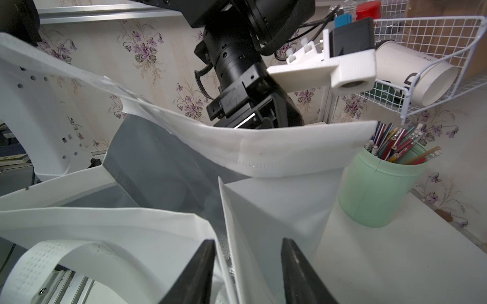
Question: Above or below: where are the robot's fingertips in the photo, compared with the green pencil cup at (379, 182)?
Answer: In the photo, the robot's fingertips are below the green pencil cup at (379, 182).

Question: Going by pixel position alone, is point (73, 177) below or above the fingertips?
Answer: In the image, point (73, 177) is above the fingertips.

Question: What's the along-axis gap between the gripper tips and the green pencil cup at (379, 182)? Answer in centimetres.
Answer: Around 18.5 cm to go.

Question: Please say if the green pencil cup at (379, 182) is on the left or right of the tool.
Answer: Looks like right.

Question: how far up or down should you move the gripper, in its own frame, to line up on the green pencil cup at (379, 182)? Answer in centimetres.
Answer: It's 9.2 cm down.

